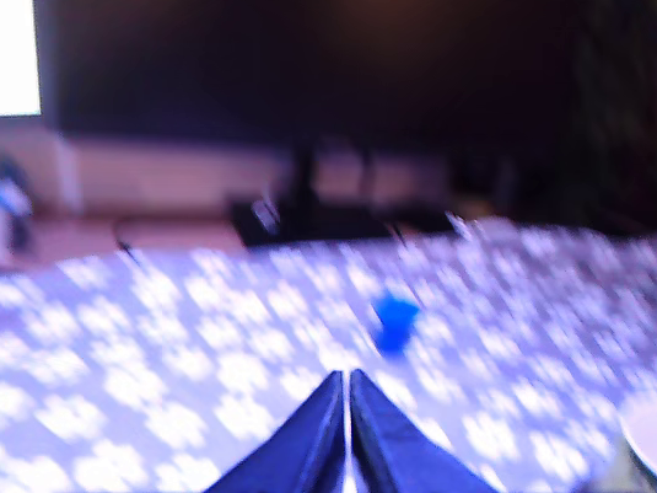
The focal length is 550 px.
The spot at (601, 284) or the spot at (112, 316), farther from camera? spot at (601, 284)
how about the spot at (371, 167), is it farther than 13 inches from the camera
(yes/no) yes
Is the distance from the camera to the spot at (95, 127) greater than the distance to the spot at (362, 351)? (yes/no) yes
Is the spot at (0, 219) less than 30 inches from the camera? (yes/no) yes
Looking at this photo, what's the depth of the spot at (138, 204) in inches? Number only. 26.1
